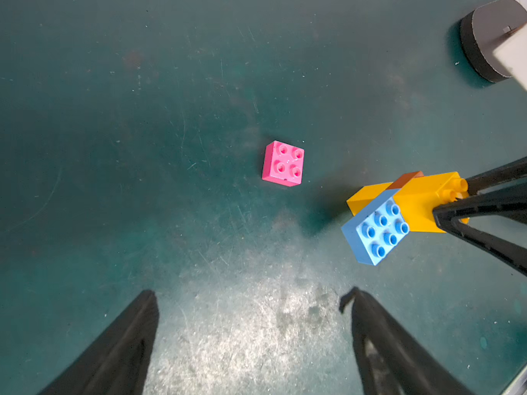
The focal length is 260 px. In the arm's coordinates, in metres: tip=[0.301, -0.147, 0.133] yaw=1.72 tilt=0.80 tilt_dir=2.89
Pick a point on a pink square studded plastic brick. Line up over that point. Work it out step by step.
Pink square studded plastic brick: at (283, 162)
Spot straight below the gripper: (197, 269)
Error right in the picture ≈ 0.068 m
Error up in the picture ≈ 0.083 m
Picture right, in the arm's axes = (cos(yaw), sin(yaw)) = (cos(1.72), sin(1.72)) = (-0.149, 0.989)
Picture up, in the arm's axes = (-sin(yaw), cos(yaw)) = (-0.989, -0.149)
Move = error right · picture right + error up · picture up = 0.068 · (-0.149, 0.989) + 0.083 · (-0.989, -0.149) = (-0.092, 0.055) m
Target = tip + move = (0.301, -0.147) + (-0.092, 0.055) = (0.209, -0.092) m
Distance to move = √((-0.092)² + 0.055²) = 0.107 m
Lined up to begin with (within 0.02 m)? 0.107 ≥ 0.02, so no
